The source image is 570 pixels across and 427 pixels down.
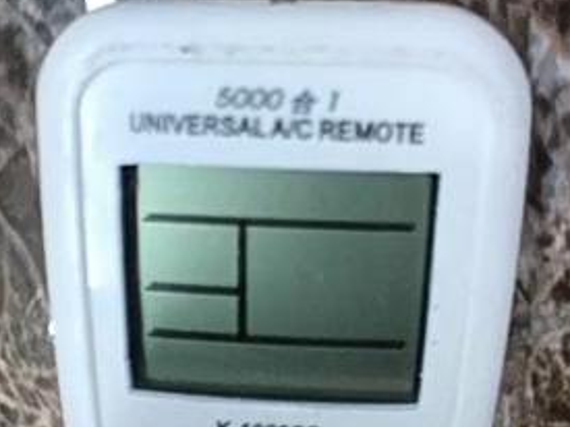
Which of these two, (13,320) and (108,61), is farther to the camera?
(13,320)

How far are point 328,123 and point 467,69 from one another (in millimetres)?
14

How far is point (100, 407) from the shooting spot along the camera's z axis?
73 millimetres

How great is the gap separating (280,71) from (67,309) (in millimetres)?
33

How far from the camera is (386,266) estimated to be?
0.067 m

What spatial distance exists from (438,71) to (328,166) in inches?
0.52

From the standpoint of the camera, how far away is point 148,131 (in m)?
0.065

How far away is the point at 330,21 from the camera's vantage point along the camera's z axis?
63 mm

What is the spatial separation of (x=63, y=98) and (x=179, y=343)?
0.088 feet

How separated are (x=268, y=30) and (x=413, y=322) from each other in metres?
0.031

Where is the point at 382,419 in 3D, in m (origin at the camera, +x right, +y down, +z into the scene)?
(0.010, 0.021, 0.071)

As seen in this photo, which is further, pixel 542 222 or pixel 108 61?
pixel 542 222

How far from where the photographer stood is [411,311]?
68mm

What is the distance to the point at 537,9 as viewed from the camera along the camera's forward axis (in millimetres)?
80

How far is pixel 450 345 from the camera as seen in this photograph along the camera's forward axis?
0.224 feet

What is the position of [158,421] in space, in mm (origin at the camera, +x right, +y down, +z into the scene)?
(-13, 22, 73)

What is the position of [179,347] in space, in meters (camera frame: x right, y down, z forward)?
(-0.011, 0.014, 0.071)

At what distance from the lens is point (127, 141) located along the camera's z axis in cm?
6.6

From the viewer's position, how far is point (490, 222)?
6.5 centimetres

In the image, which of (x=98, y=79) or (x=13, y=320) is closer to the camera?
(x=98, y=79)
